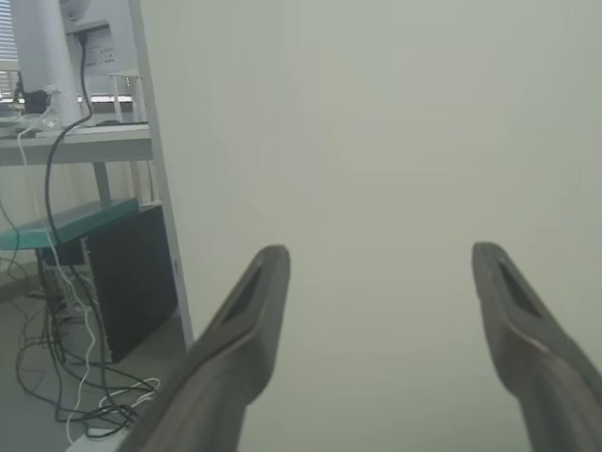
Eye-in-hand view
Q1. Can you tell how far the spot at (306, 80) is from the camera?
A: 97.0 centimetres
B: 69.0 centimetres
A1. B

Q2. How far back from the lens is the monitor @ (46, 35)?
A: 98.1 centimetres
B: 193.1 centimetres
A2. A

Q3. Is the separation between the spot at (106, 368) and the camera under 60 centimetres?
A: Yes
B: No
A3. B

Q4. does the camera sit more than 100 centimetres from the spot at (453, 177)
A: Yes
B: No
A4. B

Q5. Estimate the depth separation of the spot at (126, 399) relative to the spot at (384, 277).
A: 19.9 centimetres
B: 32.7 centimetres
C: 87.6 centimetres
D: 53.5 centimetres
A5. D

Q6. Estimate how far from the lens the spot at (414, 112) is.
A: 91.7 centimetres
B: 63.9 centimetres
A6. B

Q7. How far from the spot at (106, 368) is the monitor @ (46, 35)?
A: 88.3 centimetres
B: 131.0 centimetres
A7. A

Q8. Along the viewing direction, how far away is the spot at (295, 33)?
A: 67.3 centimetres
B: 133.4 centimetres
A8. A

